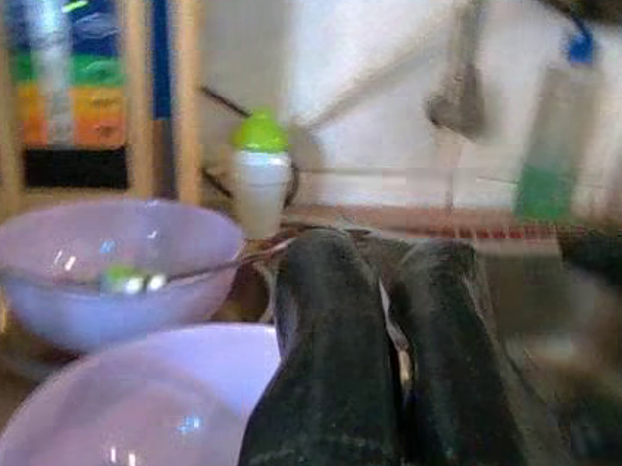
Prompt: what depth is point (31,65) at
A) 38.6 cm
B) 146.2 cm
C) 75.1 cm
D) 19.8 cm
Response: A)

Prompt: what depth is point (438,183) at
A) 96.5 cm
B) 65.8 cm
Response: B)

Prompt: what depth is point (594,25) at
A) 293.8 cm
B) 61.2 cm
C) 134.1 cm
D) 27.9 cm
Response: B)

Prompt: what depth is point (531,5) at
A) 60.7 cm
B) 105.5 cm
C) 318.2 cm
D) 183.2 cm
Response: A)

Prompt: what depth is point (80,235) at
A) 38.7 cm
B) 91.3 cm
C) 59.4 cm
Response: A)

